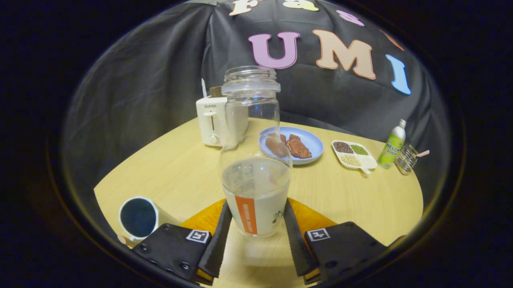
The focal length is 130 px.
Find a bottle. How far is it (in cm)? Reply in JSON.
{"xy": [255, 161], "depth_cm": 8.6}
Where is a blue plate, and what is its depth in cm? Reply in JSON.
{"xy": [310, 140], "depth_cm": 41.9}
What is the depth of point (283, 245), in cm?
14.9
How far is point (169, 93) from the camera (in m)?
0.549
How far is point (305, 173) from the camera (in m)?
0.297
